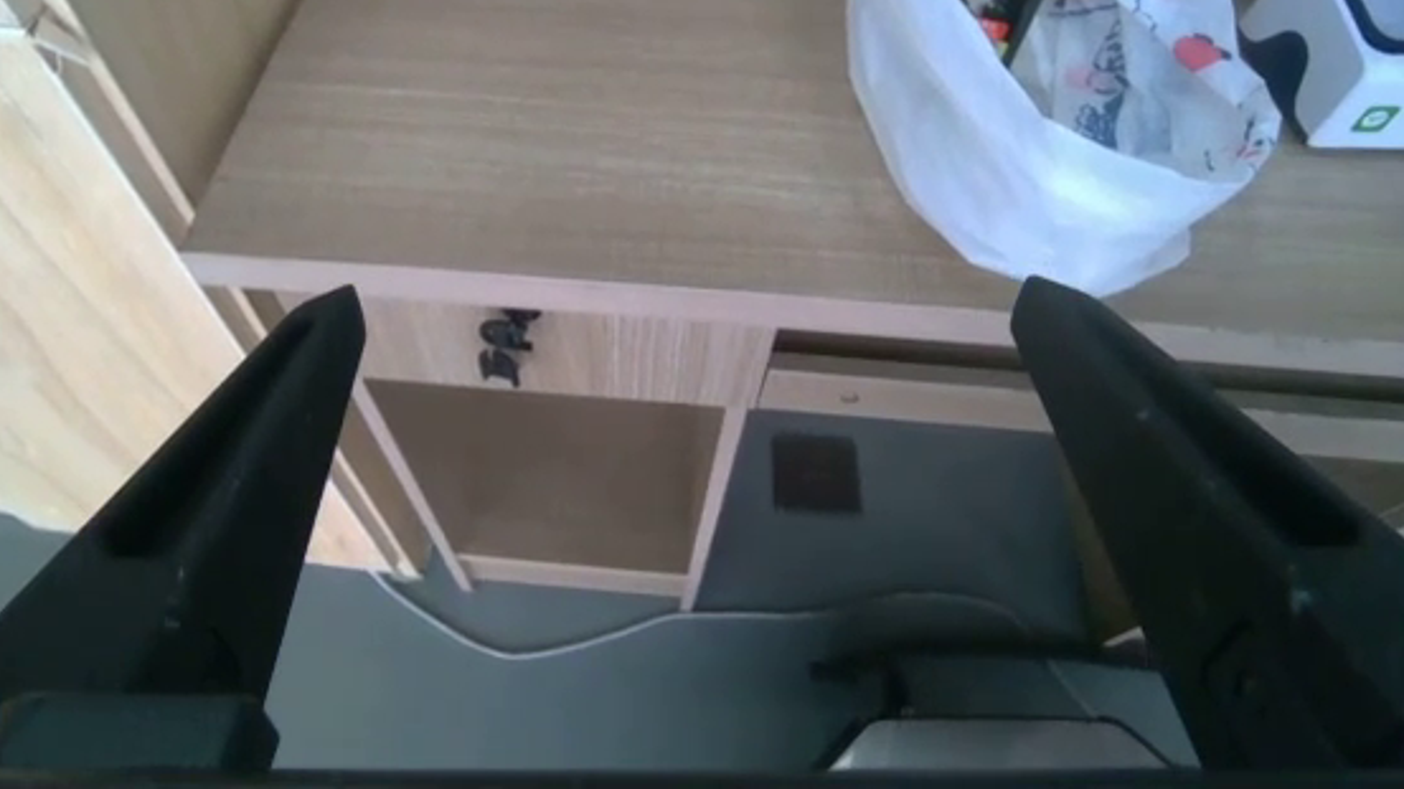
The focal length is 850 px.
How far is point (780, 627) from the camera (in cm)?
101.7
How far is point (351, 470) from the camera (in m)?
0.78
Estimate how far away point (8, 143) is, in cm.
41.9
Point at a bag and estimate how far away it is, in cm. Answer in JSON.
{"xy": [1067, 158], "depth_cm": 33.7}
